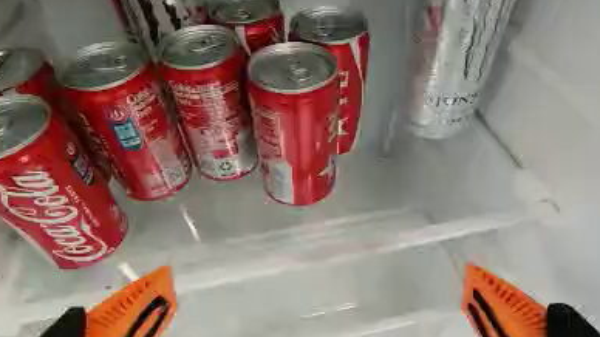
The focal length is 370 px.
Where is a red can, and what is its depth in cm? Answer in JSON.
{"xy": [291, 74], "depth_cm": 21.4}
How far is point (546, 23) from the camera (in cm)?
24.5
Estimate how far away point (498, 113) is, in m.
0.312
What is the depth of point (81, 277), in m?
0.251
